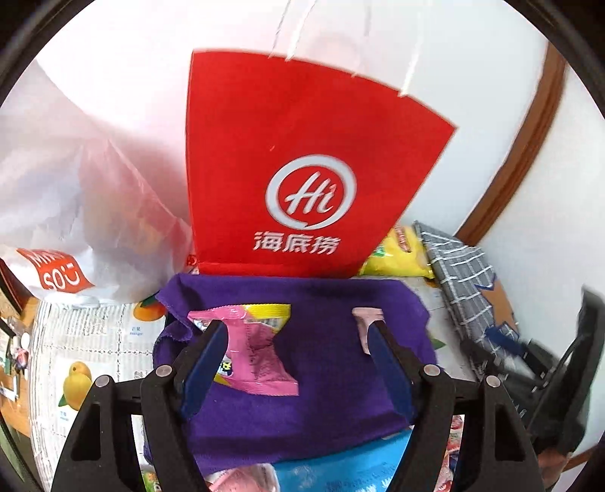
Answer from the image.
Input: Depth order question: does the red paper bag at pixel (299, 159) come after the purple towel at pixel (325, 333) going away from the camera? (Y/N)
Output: N
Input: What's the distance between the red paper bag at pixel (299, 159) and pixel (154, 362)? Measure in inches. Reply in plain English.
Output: Straight-line distance, the red paper bag at pixel (299, 159) to pixel (154, 362): 8.9 inches.
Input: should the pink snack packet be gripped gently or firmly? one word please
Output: gently
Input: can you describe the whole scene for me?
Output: a purple cloth is spread on a table covered with a fruit-print cloth, with a pink and yellow packet and a small pale pink item lying on it. a red paper bag with white handles stands behind it, next to a whitish plastic bag on the left. there's also a yellow packet, a checked grey cloth and a blue package around the edges, with black gripper fingers reaching in from the bottom.
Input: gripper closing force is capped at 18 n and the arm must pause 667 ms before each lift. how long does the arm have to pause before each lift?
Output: it has to pause 667 ms before each lift.
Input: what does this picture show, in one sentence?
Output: it shows a robot gripper over a purple cloth with a small packet on it, surrounded by shopping bags and other packages on a table.
